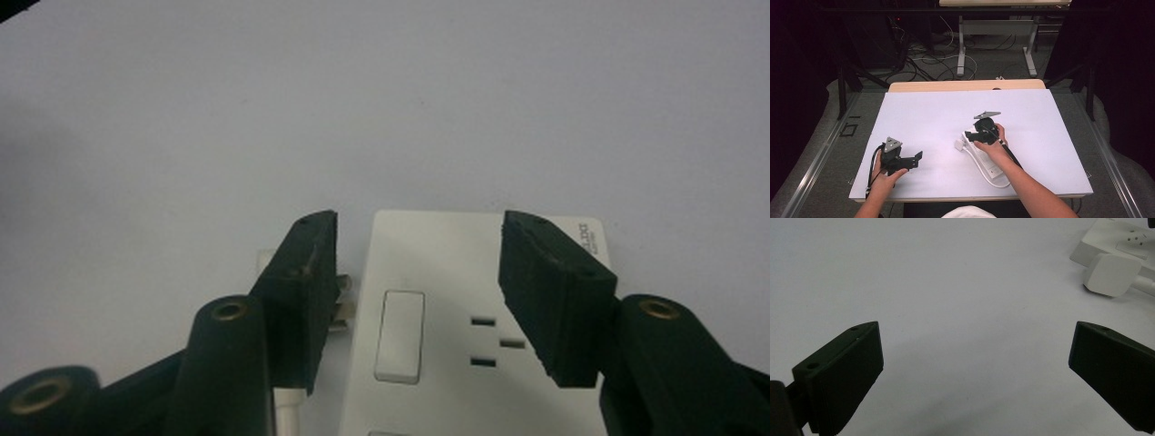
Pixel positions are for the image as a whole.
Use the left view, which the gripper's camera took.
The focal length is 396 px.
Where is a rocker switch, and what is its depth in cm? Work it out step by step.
Pixel: (400, 335)
Edge pixels: (395, 383), (405, 290)
Size in pixels = √((405 - 395)² + (383 - 290)²) = 94 px
Physical size ≈ 3.0 cm
Depth = focal length × physical size / size in pixels = 396 × 3.0 / 94 = 12.6 cm
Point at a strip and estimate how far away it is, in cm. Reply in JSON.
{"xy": [473, 318], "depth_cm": 12.8}
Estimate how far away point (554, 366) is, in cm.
7.7
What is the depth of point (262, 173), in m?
0.203
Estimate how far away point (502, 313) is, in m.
0.128
